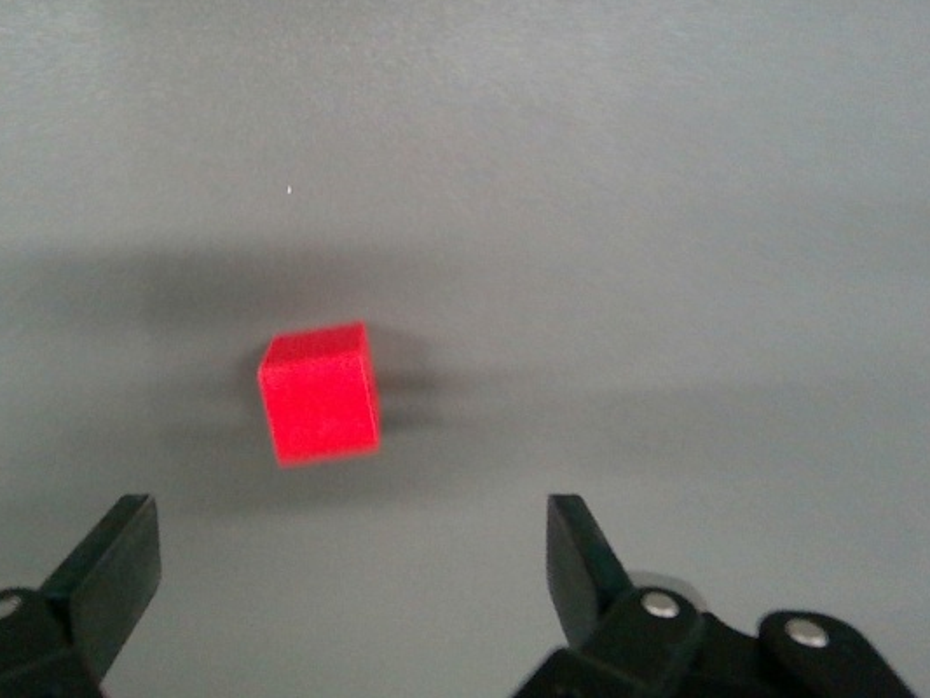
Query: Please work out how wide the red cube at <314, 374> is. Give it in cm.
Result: 3.6 cm.
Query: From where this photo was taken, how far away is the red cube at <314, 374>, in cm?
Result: 21.6 cm.
